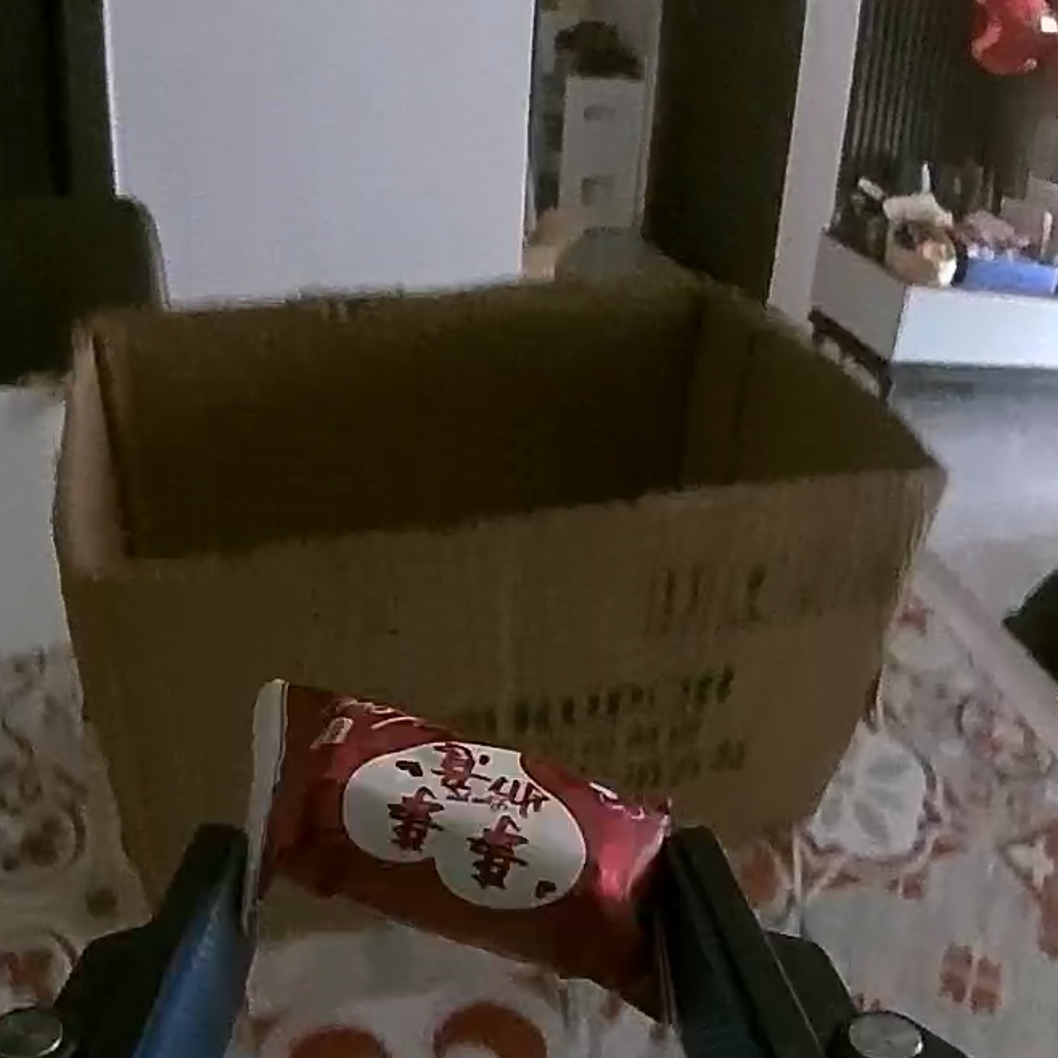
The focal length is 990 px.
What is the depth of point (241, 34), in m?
1.141
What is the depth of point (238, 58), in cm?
115.8
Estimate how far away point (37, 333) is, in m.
0.646
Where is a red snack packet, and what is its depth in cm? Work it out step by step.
Location: (478, 844)
Edges: (252, 776), (640, 896)
Size in the image = sqrt((640 - 252)^2 + (896 - 776)^2) = 406 px
Actual size: about 4.6 cm
Depth = focal length * actual size / size in the image = 990 * 4.6 / 406 = 11.2 cm
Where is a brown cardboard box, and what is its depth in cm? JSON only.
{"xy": [594, 526], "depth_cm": 21.8}
